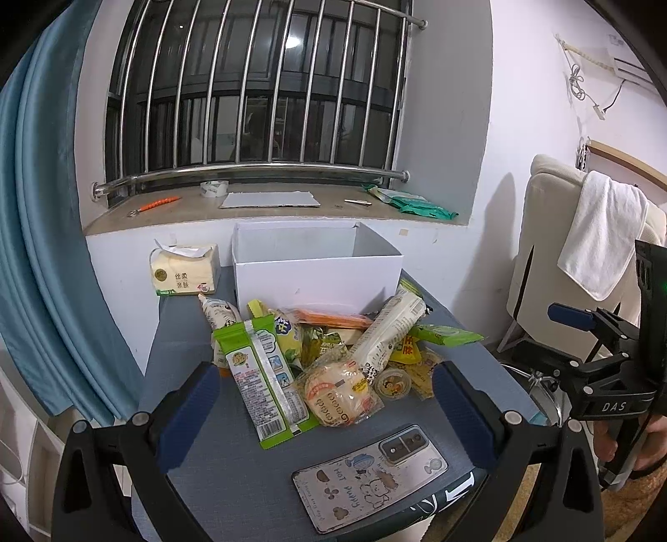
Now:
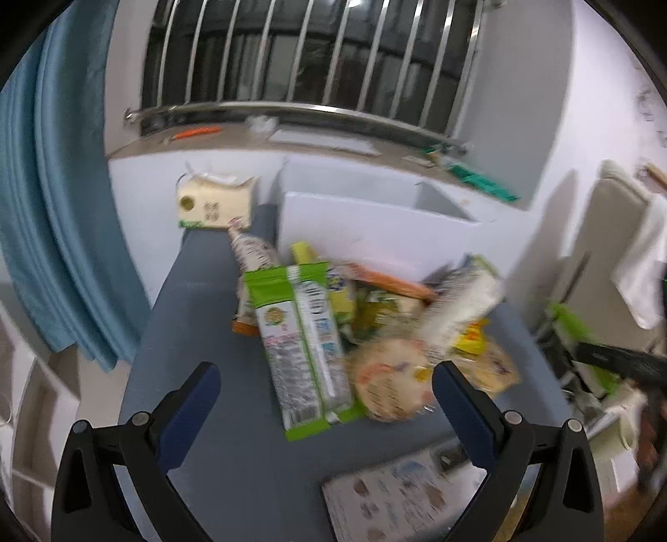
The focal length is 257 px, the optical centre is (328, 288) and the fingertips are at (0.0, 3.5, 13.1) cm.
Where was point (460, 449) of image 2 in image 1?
[406, 441]
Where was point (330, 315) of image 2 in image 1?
[280, 353]
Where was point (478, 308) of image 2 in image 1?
[402, 326]
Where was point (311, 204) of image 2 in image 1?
[258, 270]
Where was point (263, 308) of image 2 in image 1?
[230, 354]
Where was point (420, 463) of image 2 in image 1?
[370, 455]
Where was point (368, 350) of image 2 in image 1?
[311, 374]
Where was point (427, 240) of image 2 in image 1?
[358, 279]
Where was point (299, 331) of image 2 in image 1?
[259, 367]
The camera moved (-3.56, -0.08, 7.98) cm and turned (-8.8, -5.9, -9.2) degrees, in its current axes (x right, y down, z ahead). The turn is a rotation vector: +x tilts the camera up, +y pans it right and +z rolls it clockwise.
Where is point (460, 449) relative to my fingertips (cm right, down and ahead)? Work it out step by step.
Match in image 1: (406, 441)
Lens distortion: too large to triangulate
Depth: about 18.2 cm
Right of the camera: about 12.3 cm
Down from the camera: about 15.1 cm
From the fingertips = (right, down, depth) - fingertips = (12.3, 15.1, 18.2) - (0.0, 3.5, 13.1) = (12.3, 11.6, 5.1) cm
Is that point where the fingertips would close? no
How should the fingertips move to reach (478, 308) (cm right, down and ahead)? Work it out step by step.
Match in image 1: (402, 326)
Lens distortion: too large to triangulate
Depth: about 24.6 cm
Right of the camera: about 16.4 cm
Down from the camera: about 2.2 cm
From the fingertips = (right, down, depth) - fingertips = (16.4, 2.2, 24.6) - (0.0, 3.5, 13.1) = (16.4, -1.3, 11.5) cm
Is that point where the fingertips would close? no
